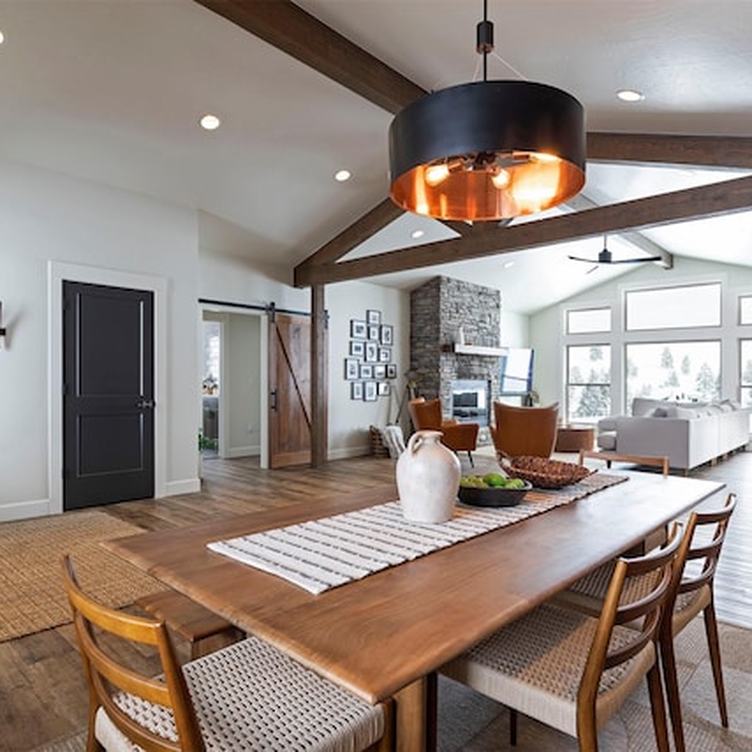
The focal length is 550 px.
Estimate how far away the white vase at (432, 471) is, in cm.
175.6
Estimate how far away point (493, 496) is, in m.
1.98
